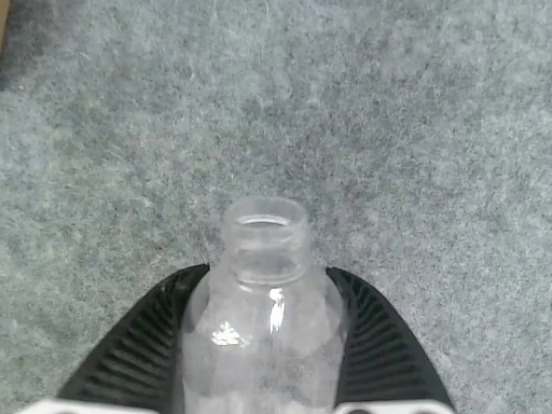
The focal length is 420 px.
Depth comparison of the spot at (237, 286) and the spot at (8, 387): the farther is the spot at (8, 387).
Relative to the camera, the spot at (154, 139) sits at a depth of 16.8 centimetres.
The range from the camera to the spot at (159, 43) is 16.3 centimetres.
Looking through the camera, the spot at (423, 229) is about 19.8 centimetres away.
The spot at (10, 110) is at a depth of 15.8 centimetres.
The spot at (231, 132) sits 17.3 centimetres from the camera.
